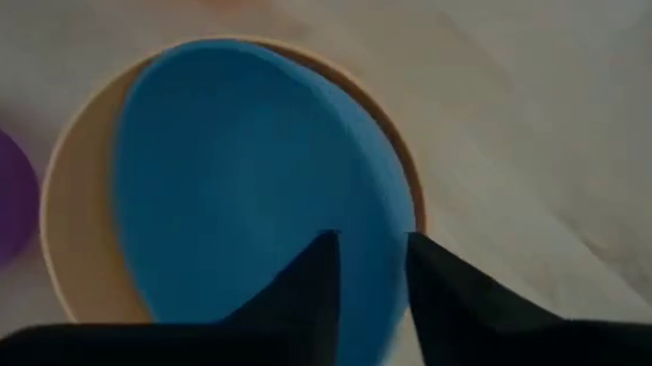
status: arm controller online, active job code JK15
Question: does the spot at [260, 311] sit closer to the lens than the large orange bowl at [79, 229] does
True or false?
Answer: True.

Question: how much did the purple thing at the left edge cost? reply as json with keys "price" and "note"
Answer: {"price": null, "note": "can't tell the price from a photo"}

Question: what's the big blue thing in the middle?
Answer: a bowl

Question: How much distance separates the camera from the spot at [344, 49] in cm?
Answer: 21.7 centimeters.

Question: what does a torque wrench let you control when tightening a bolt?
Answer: it lets you control how much turning force you put on the bolt.

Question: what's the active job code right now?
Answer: the active job code is JK15.

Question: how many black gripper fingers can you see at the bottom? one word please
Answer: two

